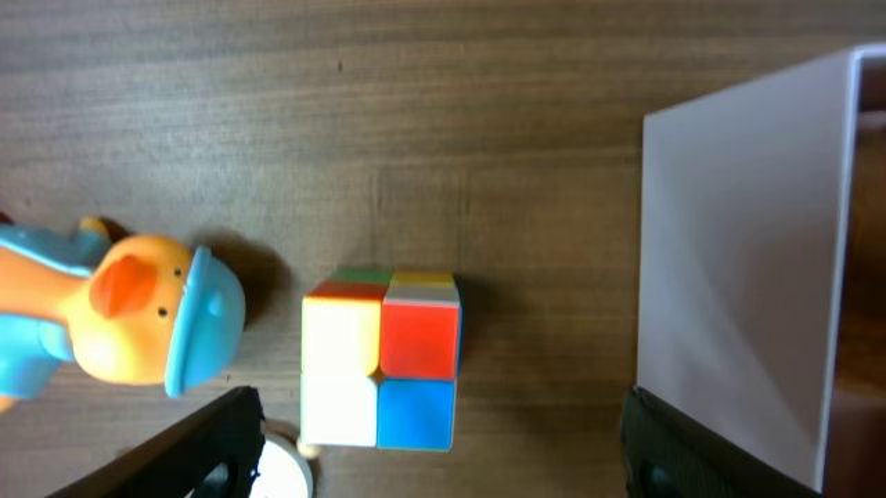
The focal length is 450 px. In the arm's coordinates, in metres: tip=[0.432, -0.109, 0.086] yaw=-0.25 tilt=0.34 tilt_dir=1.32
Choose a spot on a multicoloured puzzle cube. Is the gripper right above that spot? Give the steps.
Multicoloured puzzle cube: at (380, 316)
Going straight down, the gripper lands at: (441, 340)
Offset right in the image ≈ -0.019 m
Offset up in the image ≈ 0.007 m
Image right, in the arm's axes = (cos(yaw), sin(yaw)) = (cos(-0.25), sin(-0.25)) = (0.969, -0.247)
Image up, in the arm's axes = (-sin(yaw), cos(yaw)) = (0.247, 0.969)
Move = offset right × image right + offset up × image up = -0.019 × (0.969, -0.247) + 0.007 × (0.247, 0.969) = (-0.017, 0.011) m
Target = tip + move = (0.432, -0.109) + (-0.017, 0.011) = (0.415, -0.098) m
Distance to move = √((-0.017)² + 0.011²) = 0.02025 m
Lined up (within 0.02 m)? 0.02025 ≥ 0.02, so no
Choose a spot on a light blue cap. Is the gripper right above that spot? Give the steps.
Light blue cap: at (208, 329)
Going straight down, the gripper lands at: (441, 340)
Offset right in the image ≈ -0.081 m
Offset up in the image ≈ -0.001 m
Image right, in the arm's axes = (cos(yaw), sin(yaw)) = (cos(-0.25), sin(-0.25)) = (0.969, -0.247)
Image up, in the arm's axes = (-sin(yaw), cos(yaw)) = (0.247, 0.969)
Move = offset right × image right + offset up × image up = -0.081 × (0.969, -0.247) + (-0.001) × (0.247, 0.969) = (-0.079, 0.019) m
Target = tip + move = (0.432, -0.109) + (-0.079, 0.019) = (0.353, -0.090) m
Distance to move = √((-0.079)² + 0.019²) = 0.081 m
Lined up (within 0.02 m)? 0.081 ≥ 0.02, so no
